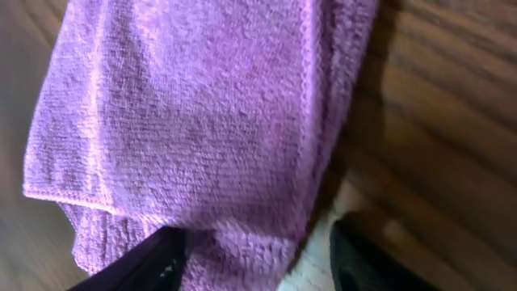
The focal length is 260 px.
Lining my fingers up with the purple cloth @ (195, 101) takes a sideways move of 20 millimeters to the left.
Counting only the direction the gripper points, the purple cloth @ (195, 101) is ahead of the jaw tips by 12 millimeters.
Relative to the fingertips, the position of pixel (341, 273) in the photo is lower.
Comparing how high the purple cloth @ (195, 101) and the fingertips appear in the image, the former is higher.
